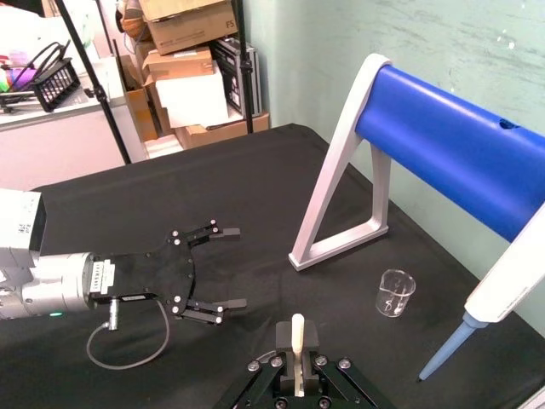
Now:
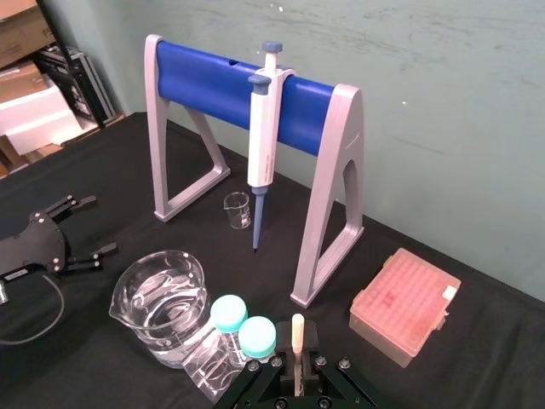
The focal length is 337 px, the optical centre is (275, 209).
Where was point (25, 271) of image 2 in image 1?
[143, 297]
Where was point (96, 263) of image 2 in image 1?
[218, 319]
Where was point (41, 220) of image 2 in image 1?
[177, 241]
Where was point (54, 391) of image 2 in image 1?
out of view
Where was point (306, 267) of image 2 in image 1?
out of view
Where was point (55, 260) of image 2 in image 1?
[177, 298]
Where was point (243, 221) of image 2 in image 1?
[397, 310]
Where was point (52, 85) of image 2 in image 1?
[217, 72]
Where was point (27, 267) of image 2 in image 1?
[146, 295]
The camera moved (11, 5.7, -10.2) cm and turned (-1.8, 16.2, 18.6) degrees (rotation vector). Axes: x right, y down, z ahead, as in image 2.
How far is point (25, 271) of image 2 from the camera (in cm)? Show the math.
Match in image 1: (143, 297)
Lens distortion: small
Without the rotation = (143, 297) rotated by (1.8, -16.2, -18.6) degrees = (62, 358)
Parallax in y = 358 - 271 = 87 px
Pixels from centre = 358 - 209 = 149 px
Depth = (focal length * move down - pixels from centre * move ahead) / parallax = (337 * 5.7 - 149 * (-10.2)) / 87 = (1920.9 - (-1519.8)) / 87 = 3440.7 / 87 = 39.5 cm
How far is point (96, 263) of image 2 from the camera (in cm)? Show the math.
Match in image 1: (218, 319)
Lens distortion: small
Without the rotation = (218, 319) rotated by (1.8, -16.2, -18.6) degrees = (156, 345)
Parallax in y = 345 - 263 = 82 px
Pixels from centre = 345 - 209 = 136 px
Depth = (focal length * move down - pixels from centre * move ahead) / parallax = (337 * 5.7 - 136 * (-10.2)) / 82 = (1920.9 - (-1387.2)) / 82 = 3308.1 / 82 = 40.3 cm
